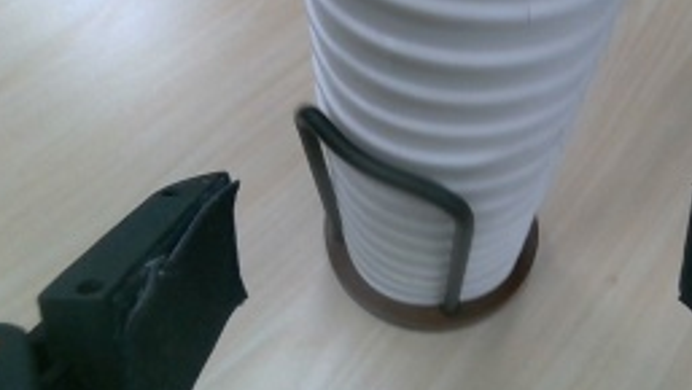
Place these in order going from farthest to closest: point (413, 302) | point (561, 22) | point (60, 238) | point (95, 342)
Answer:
point (60, 238), point (413, 302), point (561, 22), point (95, 342)

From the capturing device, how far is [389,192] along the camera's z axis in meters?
0.183

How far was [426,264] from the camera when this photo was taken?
227 mm

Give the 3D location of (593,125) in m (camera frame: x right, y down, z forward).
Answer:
(0.149, -0.042, 0.336)

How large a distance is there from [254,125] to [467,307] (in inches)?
6.38

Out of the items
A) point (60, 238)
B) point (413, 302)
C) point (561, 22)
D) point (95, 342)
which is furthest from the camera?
point (60, 238)

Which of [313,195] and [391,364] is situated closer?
[391,364]

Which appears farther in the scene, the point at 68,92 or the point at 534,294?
the point at 68,92

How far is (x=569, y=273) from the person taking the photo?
0.290 metres

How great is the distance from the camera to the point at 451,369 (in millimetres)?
270

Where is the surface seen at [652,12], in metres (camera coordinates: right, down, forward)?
(0.215, -0.128, 0.383)

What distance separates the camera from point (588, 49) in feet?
0.468

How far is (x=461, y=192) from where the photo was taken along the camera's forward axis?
17.8cm

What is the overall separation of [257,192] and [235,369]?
9.4cm

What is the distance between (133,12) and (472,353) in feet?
1.000

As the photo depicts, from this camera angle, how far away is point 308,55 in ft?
1.219

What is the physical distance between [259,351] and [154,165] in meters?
0.123

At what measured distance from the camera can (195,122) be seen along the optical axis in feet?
1.140

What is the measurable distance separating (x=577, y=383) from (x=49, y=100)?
12.92 inches

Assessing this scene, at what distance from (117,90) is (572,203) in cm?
27.3

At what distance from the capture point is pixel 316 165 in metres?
0.221

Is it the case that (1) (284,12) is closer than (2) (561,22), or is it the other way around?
(2) (561,22)

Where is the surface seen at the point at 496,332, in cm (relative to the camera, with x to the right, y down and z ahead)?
(7.3, 6.6, 27.7)
